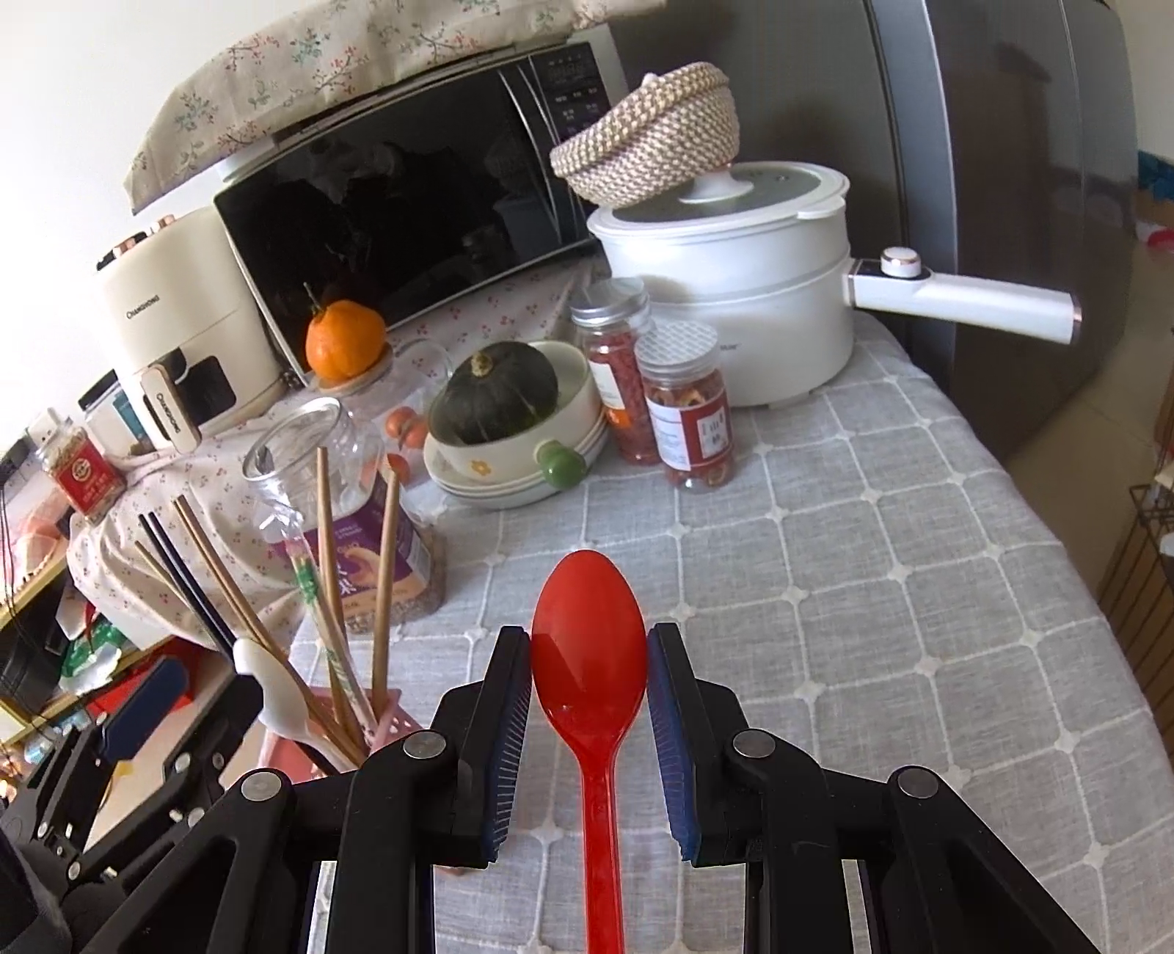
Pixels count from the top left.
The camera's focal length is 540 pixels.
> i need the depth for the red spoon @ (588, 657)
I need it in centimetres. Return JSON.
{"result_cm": 11.6}
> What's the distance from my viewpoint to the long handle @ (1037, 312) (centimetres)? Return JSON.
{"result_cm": 29.9}
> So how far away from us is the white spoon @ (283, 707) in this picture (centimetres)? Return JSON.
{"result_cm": 20.6}
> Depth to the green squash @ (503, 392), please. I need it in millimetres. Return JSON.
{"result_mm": 424}
